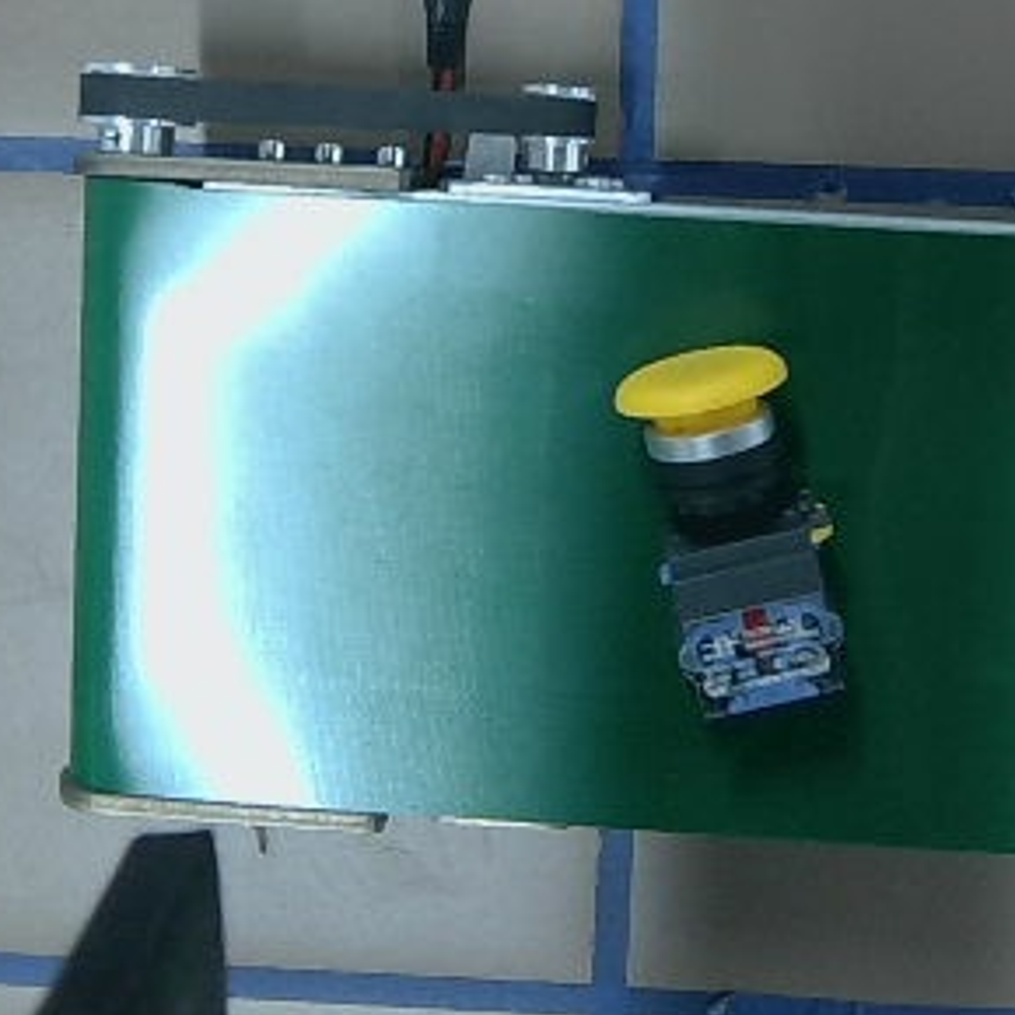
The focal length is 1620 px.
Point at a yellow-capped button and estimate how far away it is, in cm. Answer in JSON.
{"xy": [712, 390], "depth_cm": 36.5}
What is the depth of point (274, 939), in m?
0.471
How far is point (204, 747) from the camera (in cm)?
38.8
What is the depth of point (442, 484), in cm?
38.2
